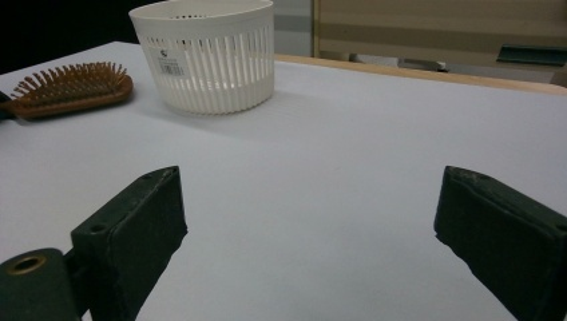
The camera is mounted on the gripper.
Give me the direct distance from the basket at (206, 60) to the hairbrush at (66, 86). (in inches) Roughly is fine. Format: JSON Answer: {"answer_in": 8}
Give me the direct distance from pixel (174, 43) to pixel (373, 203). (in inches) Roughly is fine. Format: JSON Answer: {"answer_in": 9}
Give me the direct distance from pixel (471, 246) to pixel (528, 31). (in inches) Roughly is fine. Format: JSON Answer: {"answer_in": 56}
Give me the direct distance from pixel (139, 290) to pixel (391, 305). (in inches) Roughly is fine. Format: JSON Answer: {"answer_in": 5}
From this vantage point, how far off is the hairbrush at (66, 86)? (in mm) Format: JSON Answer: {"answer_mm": 355}
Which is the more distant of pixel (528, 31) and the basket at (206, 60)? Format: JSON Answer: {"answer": "pixel (528, 31)"}
